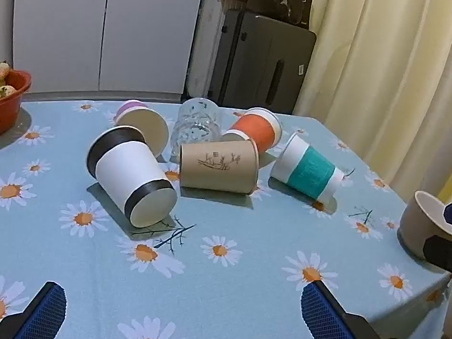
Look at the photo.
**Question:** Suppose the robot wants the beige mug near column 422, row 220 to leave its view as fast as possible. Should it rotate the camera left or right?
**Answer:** Left

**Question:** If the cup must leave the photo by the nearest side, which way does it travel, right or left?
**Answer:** Left

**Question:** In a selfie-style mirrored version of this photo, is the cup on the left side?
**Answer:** No

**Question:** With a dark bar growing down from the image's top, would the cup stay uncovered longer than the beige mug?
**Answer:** No

